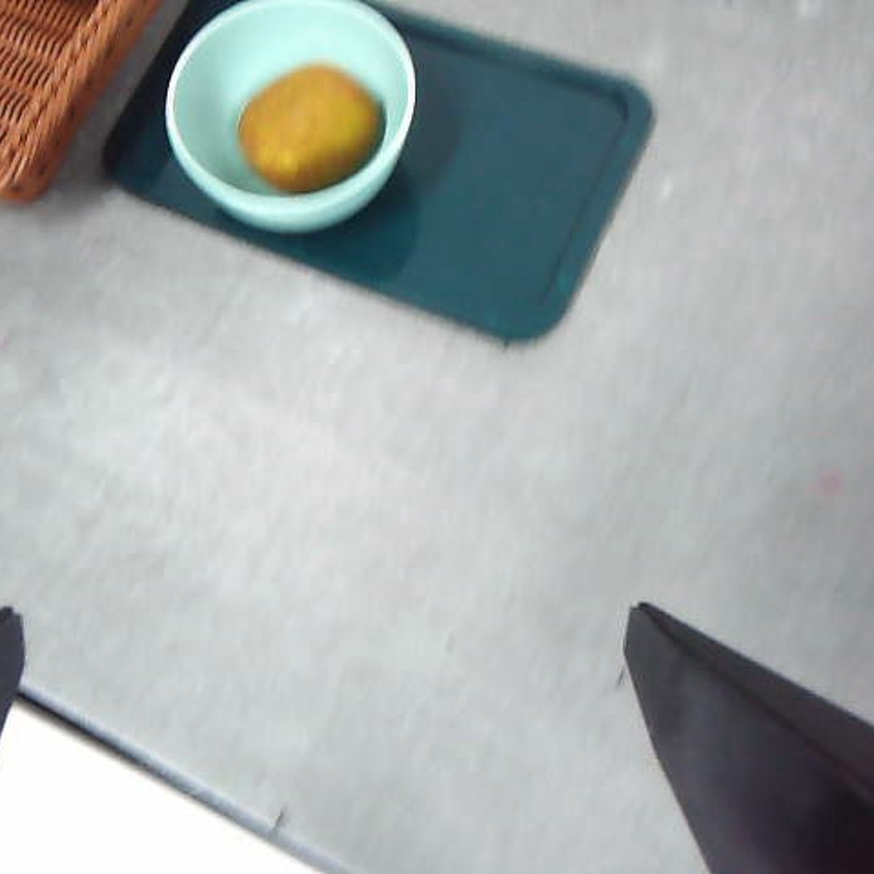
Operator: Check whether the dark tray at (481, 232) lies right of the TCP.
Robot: Yes.
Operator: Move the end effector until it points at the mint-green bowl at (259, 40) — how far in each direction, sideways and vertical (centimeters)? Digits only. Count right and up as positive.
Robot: -3.3, 10.8
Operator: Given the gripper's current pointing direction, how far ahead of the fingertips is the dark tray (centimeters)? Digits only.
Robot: 32.8
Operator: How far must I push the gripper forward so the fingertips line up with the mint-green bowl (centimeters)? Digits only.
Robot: 36.4
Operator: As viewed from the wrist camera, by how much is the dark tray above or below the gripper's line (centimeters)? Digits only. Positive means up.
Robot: 1.6
